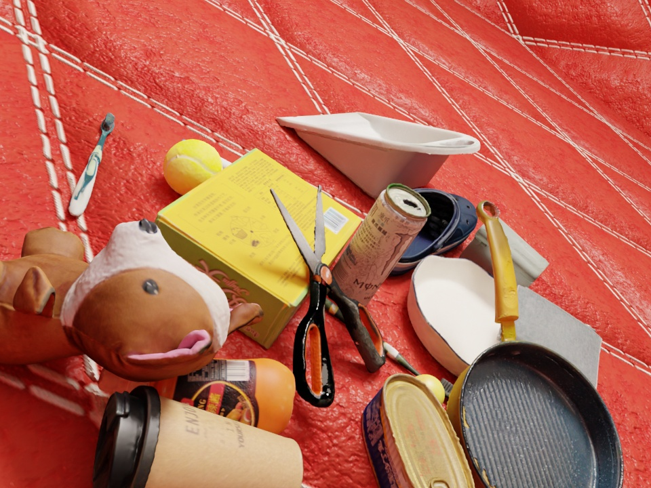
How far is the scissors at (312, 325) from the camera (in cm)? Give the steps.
Edges: (275, 192), (301, 397)
Actual size across the line of sight ≈ 20.0 cm
Size in the image = sqrt((301 - 275)^2 + (397 - 192)^2) = 207 px
Focal length ≈ 620 px
Depth = focal length * actual size / size in the image = 620 * 20.0 / 207 = 59.9 cm
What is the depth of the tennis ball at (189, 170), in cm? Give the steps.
Edges: (165, 179), (214, 147)
Actual size across the line of sight ≈ 6.7 cm
Size in the image = sqrt((214 - 165)^2 + (179 - 147)^2) = 59 px
Depth = focal length * actual size / size in the image = 620 * 6.7 / 59 = 70.4 cm
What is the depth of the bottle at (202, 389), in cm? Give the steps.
Edges: (102, 370), (291, 416)
Actual size across the line of sight ≈ 15.6 cm
Size in the image = sqrt((291 - 102)^2 + (416 - 370)^2) = 195 px
Depth = focal length * actual size / size in the image = 620 * 15.6 / 195 = 49.6 cm
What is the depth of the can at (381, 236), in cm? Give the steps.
Edges: (415, 191), (343, 293)
Actual size across the line of sight ≈ 14.0 cm
Size in the image = sqrt((415 - 343)^2 + (293 - 191)^2) = 125 px
Depth = focal length * actual size / size in the image = 620 * 14.0 / 125 = 69.4 cm
